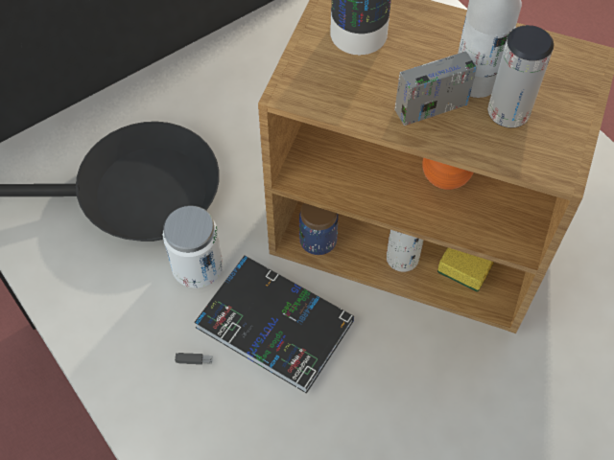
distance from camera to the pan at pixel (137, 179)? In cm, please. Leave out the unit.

156

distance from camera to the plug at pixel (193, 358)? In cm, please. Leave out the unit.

138

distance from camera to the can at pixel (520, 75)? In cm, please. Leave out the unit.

104

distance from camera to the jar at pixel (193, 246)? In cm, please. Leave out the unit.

135

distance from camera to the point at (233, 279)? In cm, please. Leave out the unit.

144

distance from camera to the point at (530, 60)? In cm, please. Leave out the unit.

101

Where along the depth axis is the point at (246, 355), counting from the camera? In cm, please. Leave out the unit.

139

